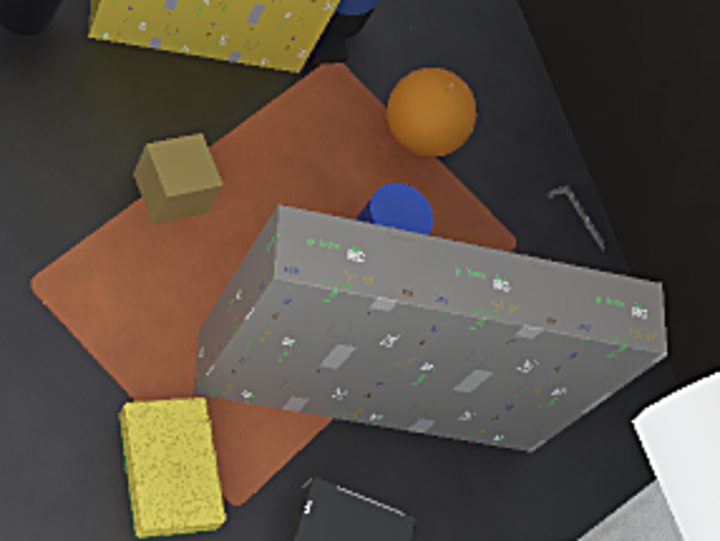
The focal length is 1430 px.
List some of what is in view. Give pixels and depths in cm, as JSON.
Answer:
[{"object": "cube", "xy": [177, 179], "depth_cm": 115.6}]

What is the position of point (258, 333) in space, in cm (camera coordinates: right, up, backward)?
(-7.4, -4.5, -102.8)

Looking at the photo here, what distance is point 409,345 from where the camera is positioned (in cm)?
103.9

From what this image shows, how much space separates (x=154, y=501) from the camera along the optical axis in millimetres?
1055

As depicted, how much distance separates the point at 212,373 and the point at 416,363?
158mm

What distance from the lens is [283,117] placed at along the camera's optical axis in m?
1.281

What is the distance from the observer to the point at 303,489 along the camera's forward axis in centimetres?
113.1

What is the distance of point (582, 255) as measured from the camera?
4.378 feet

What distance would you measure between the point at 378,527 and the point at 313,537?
0.055 metres

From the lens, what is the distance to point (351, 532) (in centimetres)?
110.4

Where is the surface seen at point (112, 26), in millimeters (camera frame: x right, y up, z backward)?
(-217, 213, -1235)

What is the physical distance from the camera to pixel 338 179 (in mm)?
1273

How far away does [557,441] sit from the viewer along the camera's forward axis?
1.238m
